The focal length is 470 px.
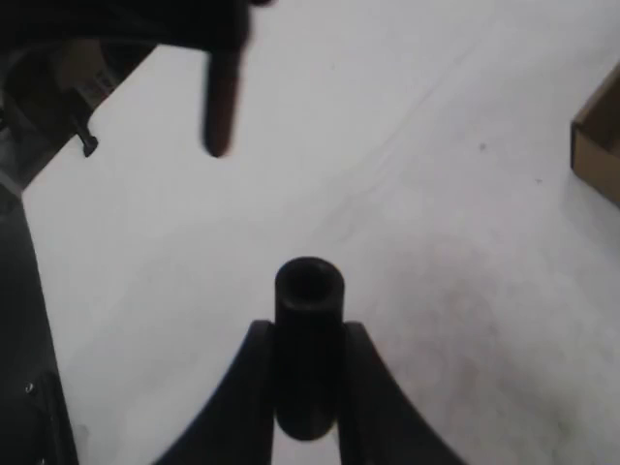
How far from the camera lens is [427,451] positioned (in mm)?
75

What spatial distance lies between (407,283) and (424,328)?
0.105ft

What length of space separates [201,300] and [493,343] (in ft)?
0.730

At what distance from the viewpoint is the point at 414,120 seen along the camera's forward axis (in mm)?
375

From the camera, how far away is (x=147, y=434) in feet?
1.132

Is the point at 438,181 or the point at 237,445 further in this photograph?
the point at 438,181

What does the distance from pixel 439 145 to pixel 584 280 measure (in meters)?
0.135

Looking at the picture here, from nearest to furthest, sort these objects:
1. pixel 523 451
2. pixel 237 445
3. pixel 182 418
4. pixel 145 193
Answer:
1. pixel 237 445
2. pixel 523 451
3. pixel 182 418
4. pixel 145 193

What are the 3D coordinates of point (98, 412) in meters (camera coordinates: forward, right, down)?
(0.374, -0.168, 0.155)

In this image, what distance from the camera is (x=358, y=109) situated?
407mm

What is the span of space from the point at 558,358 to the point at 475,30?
26.7 centimetres

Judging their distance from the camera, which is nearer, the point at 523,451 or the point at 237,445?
the point at 237,445

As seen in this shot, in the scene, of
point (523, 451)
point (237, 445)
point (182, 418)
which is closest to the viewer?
point (237, 445)

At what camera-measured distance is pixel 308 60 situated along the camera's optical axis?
1.539 feet

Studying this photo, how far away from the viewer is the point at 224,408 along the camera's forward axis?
8.4 centimetres

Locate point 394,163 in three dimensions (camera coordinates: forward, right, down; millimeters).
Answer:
(365, 61, -37)

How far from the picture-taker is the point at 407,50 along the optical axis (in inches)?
16.39

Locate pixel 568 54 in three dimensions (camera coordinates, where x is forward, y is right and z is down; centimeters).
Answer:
(34.6, 18.2, -11.3)

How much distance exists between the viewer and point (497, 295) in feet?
0.934

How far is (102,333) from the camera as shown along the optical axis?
413 millimetres

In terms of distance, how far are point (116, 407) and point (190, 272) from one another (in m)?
0.114

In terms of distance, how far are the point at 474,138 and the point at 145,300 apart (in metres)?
0.297
